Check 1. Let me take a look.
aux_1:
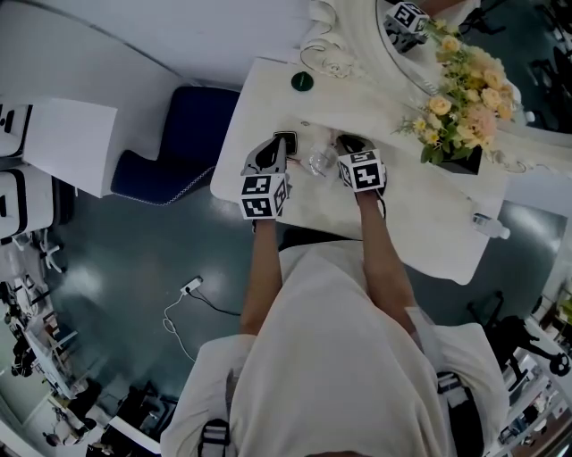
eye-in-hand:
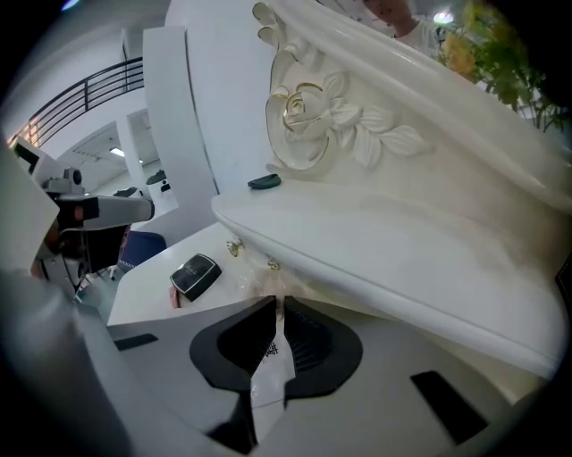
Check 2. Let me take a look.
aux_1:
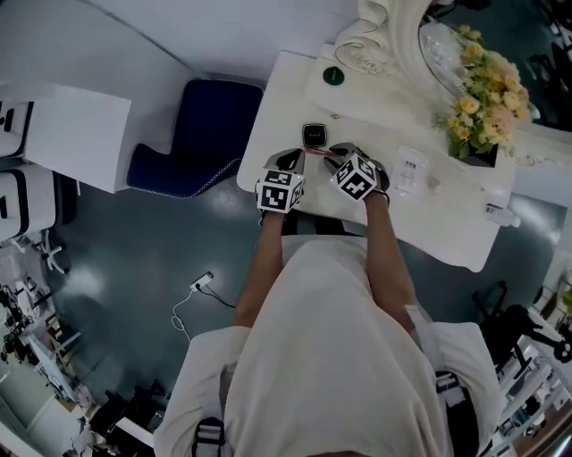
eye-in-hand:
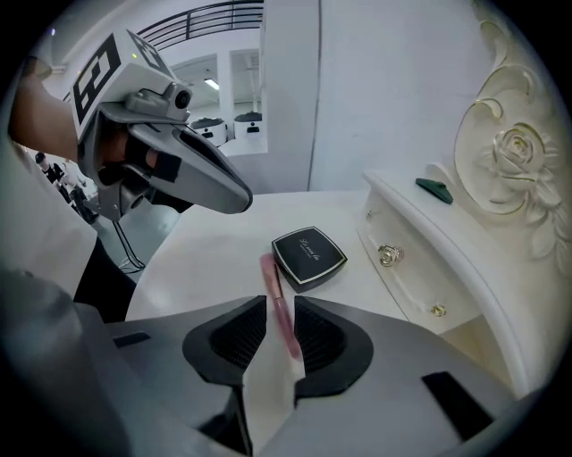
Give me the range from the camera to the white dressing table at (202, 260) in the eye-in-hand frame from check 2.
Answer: 16.1 centimeters
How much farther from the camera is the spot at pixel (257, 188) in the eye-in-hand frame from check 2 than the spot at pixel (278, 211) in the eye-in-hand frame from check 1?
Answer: 65.4 centimeters
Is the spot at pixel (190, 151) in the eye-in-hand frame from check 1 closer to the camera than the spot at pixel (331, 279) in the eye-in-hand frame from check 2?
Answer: No
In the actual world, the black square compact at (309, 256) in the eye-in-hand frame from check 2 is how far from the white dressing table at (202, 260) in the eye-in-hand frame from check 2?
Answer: 13.6 centimeters
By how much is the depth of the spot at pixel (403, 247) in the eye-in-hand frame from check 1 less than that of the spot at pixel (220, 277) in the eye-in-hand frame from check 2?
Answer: 7.9 centimeters
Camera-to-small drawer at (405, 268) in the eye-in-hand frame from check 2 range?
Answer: 10.0 centimeters
